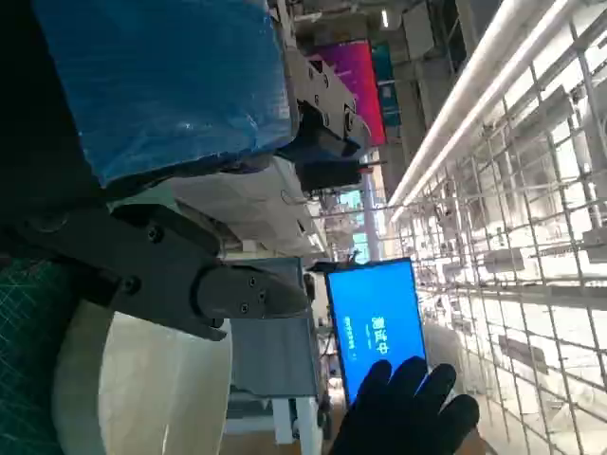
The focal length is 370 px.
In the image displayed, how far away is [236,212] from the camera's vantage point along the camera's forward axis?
2.719m

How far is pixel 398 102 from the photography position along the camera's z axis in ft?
16.694

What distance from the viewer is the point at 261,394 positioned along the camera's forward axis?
1144mm

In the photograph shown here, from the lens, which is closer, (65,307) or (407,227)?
(65,307)

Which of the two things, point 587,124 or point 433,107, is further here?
point 433,107

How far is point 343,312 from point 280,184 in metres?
0.900

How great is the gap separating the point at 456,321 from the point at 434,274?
30.05 inches

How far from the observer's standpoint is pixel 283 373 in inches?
44.95

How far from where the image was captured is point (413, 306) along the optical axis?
4.722ft

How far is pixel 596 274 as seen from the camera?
299.6 cm

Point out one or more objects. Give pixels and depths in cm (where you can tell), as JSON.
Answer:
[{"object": "blue screen", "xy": [375, 322], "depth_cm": 145.3}, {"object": "blue tape", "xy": [161, 76]}, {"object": "plate", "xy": [142, 388], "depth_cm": 35.0}]

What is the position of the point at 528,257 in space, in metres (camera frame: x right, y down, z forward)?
(2.355, 0.286, 3.837)

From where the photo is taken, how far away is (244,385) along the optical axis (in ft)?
3.852

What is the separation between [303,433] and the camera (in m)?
1.264

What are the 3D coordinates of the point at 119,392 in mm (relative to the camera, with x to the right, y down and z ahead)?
(-155, 138, 312)

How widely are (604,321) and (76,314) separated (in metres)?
3.848

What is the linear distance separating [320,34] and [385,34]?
2.852 feet
